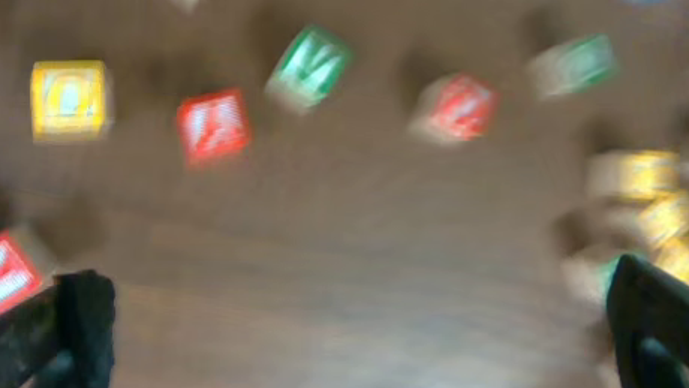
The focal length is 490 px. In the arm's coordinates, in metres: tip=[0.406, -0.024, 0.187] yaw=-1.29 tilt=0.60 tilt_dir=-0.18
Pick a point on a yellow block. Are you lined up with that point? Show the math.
Yellow block: pixel (69, 93)
Spot straight below the gripper: (243, 203)
Gap right in the image: about -0.088 m
Gap up in the image: about 0.057 m
Image right, in the arm's axes = (cos(yaw), sin(yaw)) = (cos(-1.29), sin(-1.29)) = (0.277, -0.961)
Image up, in the arm's axes = (-sin(yaw), cos(yaw)) = (0.961, 0.277)
Move = gap right * image right + gap up * image up = -0.088 * (0.277, -0.961) + 0.057 * (0.961, 0.277) = (0.030, 0.100) m
Target = tip + move = (0.406, -0.024) + (0.030, 0.100) = (0.436, 0.076) m
Distance to move = sqrt(0.030^2 + 0.100^2) = 0.104 m
Lined up (within 0.02 m)? 0.104 >= 0.02, so no
